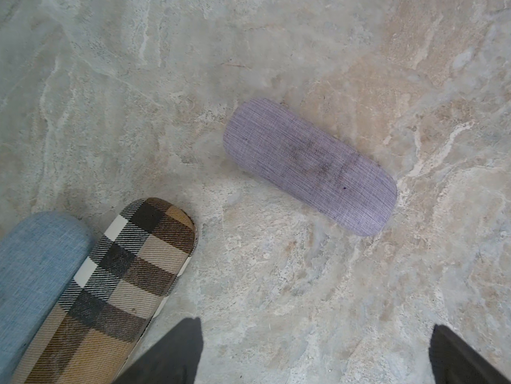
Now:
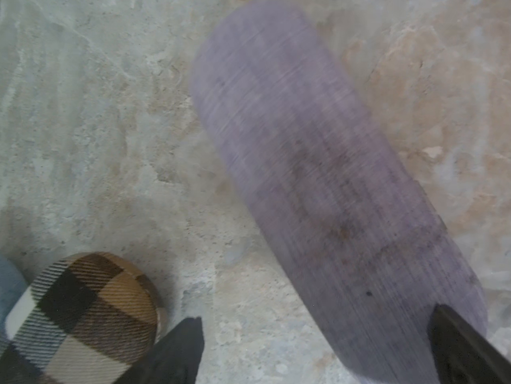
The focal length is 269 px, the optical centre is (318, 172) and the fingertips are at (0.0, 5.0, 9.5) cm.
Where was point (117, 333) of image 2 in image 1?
[177, 232]
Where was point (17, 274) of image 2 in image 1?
[86, 226]
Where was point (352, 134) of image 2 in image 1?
[309, 133]
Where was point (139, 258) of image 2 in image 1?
[176, 205]
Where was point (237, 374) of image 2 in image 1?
[240, 265]
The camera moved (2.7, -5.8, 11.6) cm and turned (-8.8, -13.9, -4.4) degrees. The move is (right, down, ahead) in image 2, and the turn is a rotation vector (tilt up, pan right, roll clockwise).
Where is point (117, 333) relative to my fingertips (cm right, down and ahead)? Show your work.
Same point in image 1: (177, 232)
Lens distortion: small
Corrected for the turn = (177, 232) rotated by (8.8, 13.9, 4.4) degrees = (252, 179)
Disparity in y = 179 − 333 = -154 px
Pixels from centre = 179 − 172 = 7 px
Depth = (focal length × move down − pixels from centre × move ahead) / disparity = (269 × (-5.8) − 7 × 11.6) / (-154) = (-1560.2 − 81.2) / (-154) = -1641.4 / (-154) = 10.7 cm
Right of the camera ≈ -8.0 cm
Down from the camera ≈ 6.0 cm
Offset = (right, down, depth) − fingertips = (-8.0, 6.0, 10.7) − (0.0, 5.0, 9.5) = (-8.0, 1.0, 1.2) cm
Between the fingers? no
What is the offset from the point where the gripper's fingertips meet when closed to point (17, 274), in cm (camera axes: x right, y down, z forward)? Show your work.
Same point in image 1: (86, 226)
Lens distortion: small
Corrected for the turn = (86, 226) rotated by (8.8, 13.9, 4.4) degrees = (182, 166)
Disparity in x = 182 − 17 = 165 px
Pixels from centre = 182 − 318 = -136 px
Depth = (focal length × move right − pixels from centre × move ahead) / disparity = (269 × 2.7 − (-136) × 11.6) / 165 = (726.3 − (-1577.6)) / 165 = 2303.9 / 165 = 14.0 cm
Right of the camera ≈ -15.8 cm
Down from the camera ≈ 4.9 cm
Offset = (right, down, depth) − fingertips = (-15.8, 4.9, 14.0) − (0.0, 5.0, 9.5) = (-15.8, -0.1, 4.5) cm
Between the fingers? no
